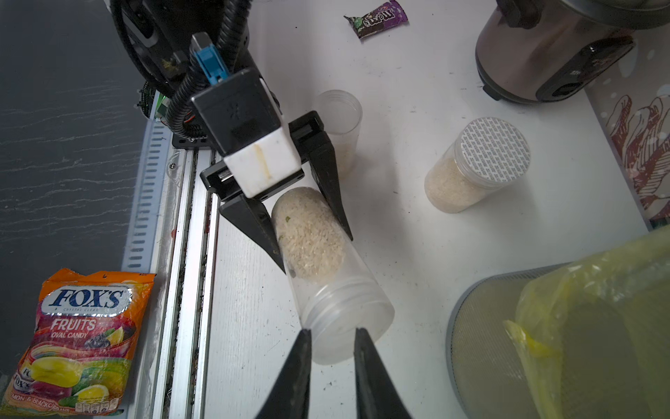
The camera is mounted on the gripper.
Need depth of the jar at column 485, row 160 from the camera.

0.277 meters

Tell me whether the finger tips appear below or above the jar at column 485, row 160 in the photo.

Below

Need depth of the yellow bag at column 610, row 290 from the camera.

0.152 meters

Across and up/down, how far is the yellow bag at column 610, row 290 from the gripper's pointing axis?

Right: 0.179 meters / down: 0.025 meters

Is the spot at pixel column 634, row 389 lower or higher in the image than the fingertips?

Lower

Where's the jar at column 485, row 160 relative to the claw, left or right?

Right

